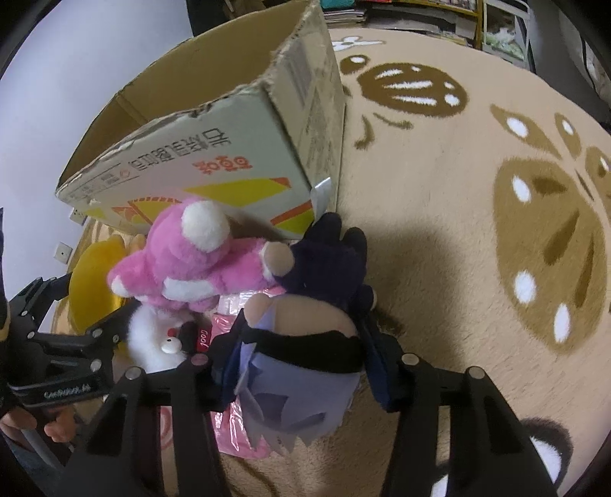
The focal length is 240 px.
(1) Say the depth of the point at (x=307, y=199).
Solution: Depth: 10.5 cm.
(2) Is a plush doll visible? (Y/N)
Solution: Y
